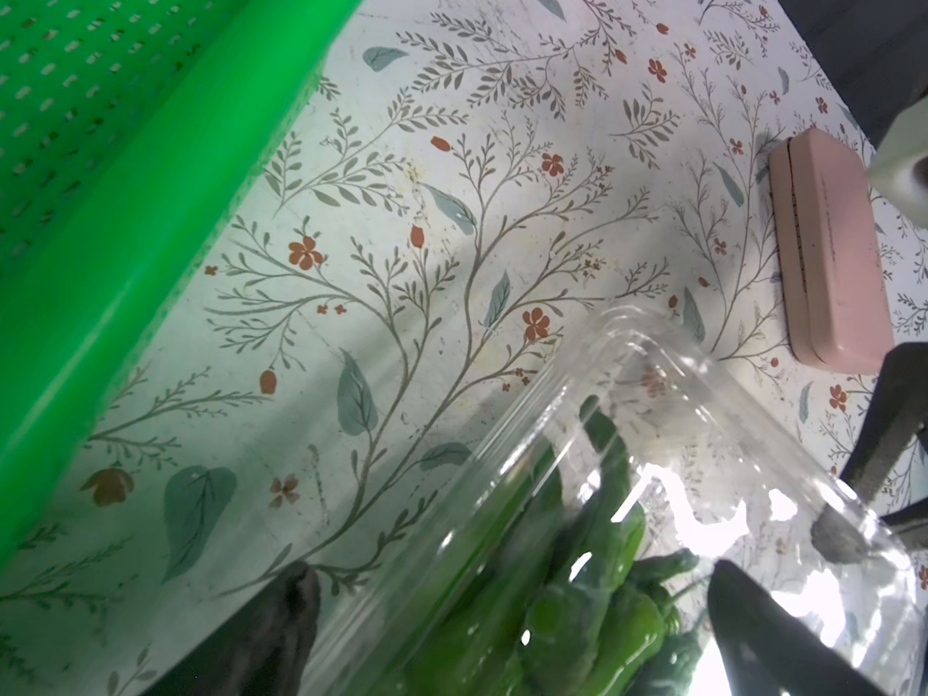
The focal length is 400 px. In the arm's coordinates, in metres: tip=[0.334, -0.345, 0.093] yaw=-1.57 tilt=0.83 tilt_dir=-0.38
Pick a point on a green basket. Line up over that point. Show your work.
Green basket: at (116, 107)
Going straight down, the gripper lands at: (439, 538)
Error right in the image ≈ -0.129 m
Error up in the image ≈ 0.144 m
Image right, in the arm's axes = (cos(yaw), sin(yaw)) = (cos(-1.57), sin(-1.57)) = (0.001, -1.000)
Image up, in the arm's axes = (-sin(yaw), cos(yaw)) = (1.000, 0.001)
Move = error right × image right + error up × image up = -0.129 × (0.001, -1.000) + 0.144 × (1.000, 0.001) = (0.144, 0.129) m
Goal = tip + move = (0.334, -0.345) + (0.144, 0.129) = (0.478, -0.216) m
Length of the move = √(0.144² + 0.129²) = 0.193 m
Already lined up (within 0.02 m)? 0.193 ≥ 0.02, so no
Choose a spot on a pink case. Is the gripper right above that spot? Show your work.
Pink case: at (827, 231)
Going straight down, the gripper lands at: (439, 538)
Error right in the image ≈ 0.244 m
Error up in the image ≈ 0.168 m
Image right, in the arm's axes = (cos(yaw), sin(yaw)) = (cos(-1.57), sin(-1.57)) = (0.001, -1.000)
Image up, in the arm's axes = (-sin(yaw), cos(yaw)) = (1.000, 0.001)
Move = error right × image right + error up × image up = 0.244 × (0.001, -1.000) + 0.168 × (1.000, 0.001) = (0.168, -0.244) m
Goal = tip + move = (0.334, -0.345) + (0.168, -0.244) = (0.502, -0.589) m
Length of the move = √(0.168² + (-0.244)²) = 0.296 m
Lined up (within 0.02 m)? 0.296 ≥ 0.02, so no
